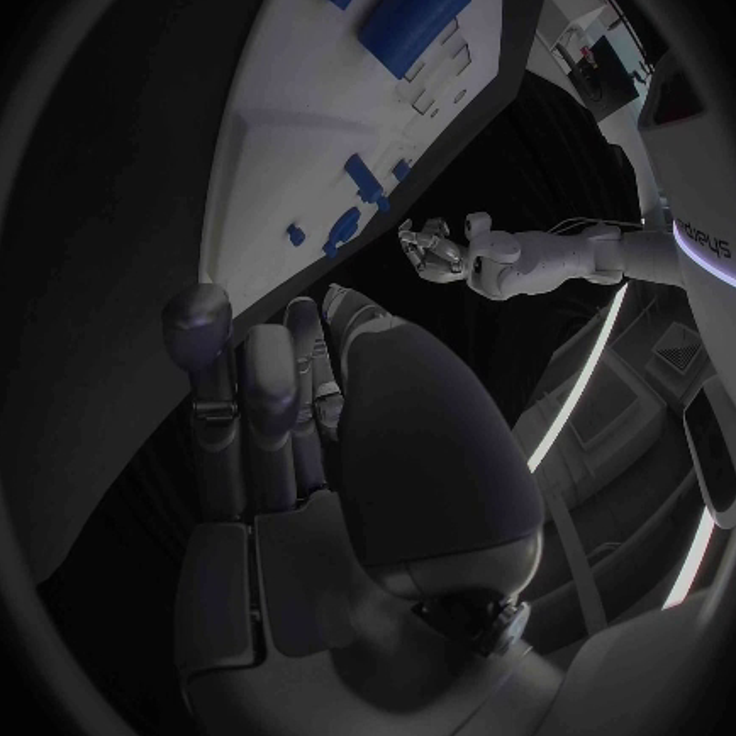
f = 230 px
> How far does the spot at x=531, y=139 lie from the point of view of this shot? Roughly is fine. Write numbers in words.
Six hundred ninety-three millimetres
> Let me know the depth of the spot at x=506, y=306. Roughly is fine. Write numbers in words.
Nine hundred sixty-nine millimetres
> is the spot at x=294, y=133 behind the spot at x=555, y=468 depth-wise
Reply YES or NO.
NO
